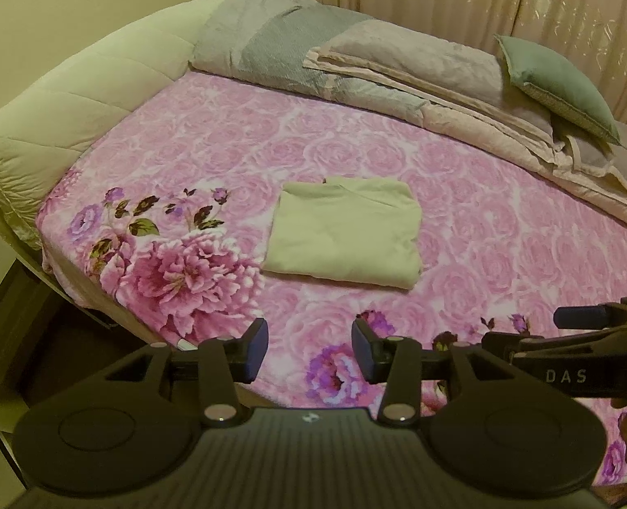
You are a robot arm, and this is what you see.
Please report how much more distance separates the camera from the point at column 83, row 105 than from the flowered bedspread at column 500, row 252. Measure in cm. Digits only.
10.9
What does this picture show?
It shows a black gripper in front of a bed with a pink floral cover, a folded pale yellow-green cloth in the middle, and pillows and bedding along the far side.
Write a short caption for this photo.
A robot gripper reaches over a bed with neatly arranged bedding.
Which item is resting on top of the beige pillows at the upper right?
A green cushion is resting on the beige pillows.
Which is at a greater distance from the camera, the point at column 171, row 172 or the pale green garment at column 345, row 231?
point at column 171, row 172
